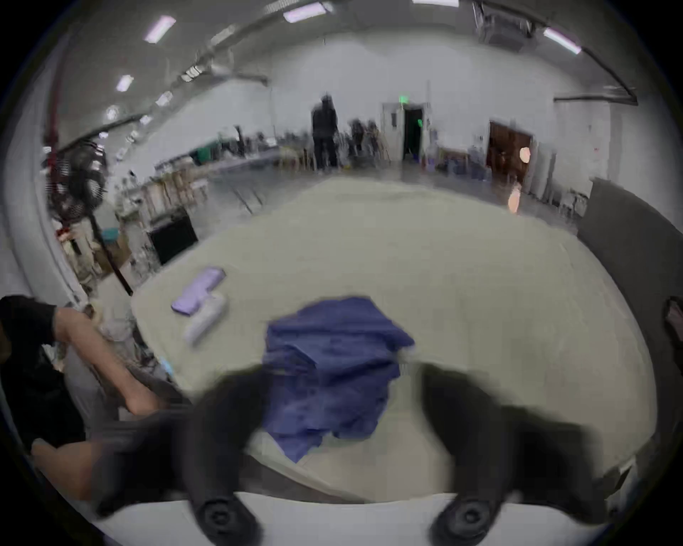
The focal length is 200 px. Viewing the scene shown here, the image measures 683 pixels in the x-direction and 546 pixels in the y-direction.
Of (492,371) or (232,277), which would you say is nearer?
(492,371)

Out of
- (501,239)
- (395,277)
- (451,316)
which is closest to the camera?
(451,316)

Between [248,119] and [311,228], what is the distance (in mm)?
9599

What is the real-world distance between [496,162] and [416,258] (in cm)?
783.4

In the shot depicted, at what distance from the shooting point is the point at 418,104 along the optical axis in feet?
14.786

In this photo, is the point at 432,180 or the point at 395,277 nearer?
the point at 395,277

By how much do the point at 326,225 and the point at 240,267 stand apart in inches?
11.45

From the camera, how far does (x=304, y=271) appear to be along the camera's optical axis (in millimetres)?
448

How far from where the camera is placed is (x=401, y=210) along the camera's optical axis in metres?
0.710

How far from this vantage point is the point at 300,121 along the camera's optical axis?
6.031 metres

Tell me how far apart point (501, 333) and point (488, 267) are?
0.720 ft

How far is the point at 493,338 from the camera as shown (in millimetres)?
295

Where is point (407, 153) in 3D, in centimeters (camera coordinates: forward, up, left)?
(581.6, 406.8, -222.0)

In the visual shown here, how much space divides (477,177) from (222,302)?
19.574ft

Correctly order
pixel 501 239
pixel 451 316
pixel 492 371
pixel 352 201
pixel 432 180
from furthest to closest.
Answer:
1. pixel 432 180
2. pixel 352 201
3. pixel 501 239
4. pixel 451 316
5. pixel 492 371

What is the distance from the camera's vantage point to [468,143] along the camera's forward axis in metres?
4.535

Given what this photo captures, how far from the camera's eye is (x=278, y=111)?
595.1 cm

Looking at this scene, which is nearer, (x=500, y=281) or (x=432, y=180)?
(x=500, y=281)

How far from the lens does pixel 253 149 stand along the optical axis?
193.38 inches

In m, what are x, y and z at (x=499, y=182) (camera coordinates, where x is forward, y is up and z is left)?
(4.094, 2.521, -4.329)

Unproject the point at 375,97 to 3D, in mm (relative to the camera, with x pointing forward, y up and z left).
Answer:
(4775, 5578, -1054)

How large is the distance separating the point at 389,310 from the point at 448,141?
682.4 centimetres

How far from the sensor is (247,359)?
281 millimetres
